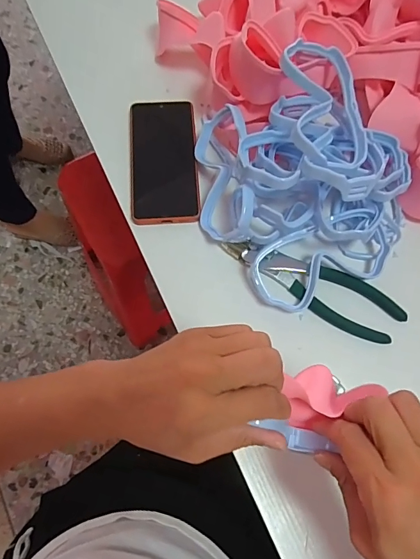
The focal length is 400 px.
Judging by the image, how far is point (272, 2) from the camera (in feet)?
1.582

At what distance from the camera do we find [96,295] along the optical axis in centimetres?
124.4

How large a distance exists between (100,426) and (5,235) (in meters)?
1.254

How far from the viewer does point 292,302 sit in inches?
16.75

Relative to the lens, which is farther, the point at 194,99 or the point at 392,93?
the point at 194,99

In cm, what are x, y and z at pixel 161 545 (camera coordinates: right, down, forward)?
(-4.8, 26.3, 39.3)

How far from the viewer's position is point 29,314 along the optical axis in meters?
1.219

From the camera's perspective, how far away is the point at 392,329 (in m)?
0.480

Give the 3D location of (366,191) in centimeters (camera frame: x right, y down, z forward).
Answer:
(14.3, -8.1, 36.5)

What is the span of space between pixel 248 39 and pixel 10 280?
110.3cm

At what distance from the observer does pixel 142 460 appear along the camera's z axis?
549 mm

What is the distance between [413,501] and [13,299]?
1251mm

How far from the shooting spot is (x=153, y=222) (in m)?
0.445

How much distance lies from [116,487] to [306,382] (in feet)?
1.278

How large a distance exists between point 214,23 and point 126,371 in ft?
1.408

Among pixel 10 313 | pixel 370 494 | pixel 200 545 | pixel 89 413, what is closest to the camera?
pixel 370 494

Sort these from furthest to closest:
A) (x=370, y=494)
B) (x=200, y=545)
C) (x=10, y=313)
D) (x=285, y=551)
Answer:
(x=10, y=313) → (x=200, y=545) → (x=285, y=551) → (x=370, y=494)

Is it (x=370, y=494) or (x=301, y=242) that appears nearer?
(x=370, y=494)

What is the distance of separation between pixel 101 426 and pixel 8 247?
119.9 cm

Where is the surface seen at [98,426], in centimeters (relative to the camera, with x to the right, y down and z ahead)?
(-6.9, 9.1, 24.7)

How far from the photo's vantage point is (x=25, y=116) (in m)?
1.459

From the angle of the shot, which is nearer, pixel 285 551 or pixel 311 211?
pixel 285 551

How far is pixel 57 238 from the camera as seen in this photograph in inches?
50.17
